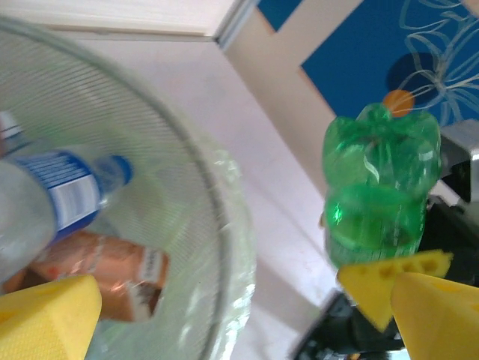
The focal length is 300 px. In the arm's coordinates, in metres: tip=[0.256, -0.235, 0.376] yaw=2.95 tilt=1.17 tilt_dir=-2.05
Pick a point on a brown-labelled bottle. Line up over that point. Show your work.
Brown-labelled bottle: at (105, 270)
Spot straight below the gripper: below the picture
Error right in the picture ~ -0.023 m
Error up in the picture ~ 0.040 m
Picture right, in the arm's axes = (cos(yaw), sin(yaw)) = (cos(2.95), sin(2.95)) = (-0.982, 0.190)
Picture up, in the arm's axes = (-sin(yaw), cos(yaw)) = (-0.190, -0.982)
Move = error right * picture right + error up * picture up = -0.023 * (-0.982, 0.190) + 0.040 * (-0.190, -0.982) = (0.015, -0.044) m
Target = tip + move = (0.256, -0.235) + (0.015, -0.044) = (0.271, -0.279) m
Distance to move = sqrt(0.015**2 + (-0.044)**2) = 0.046 m
Lined up to begin with (within 0.02 m)? 0.046 >= 0.02, so no
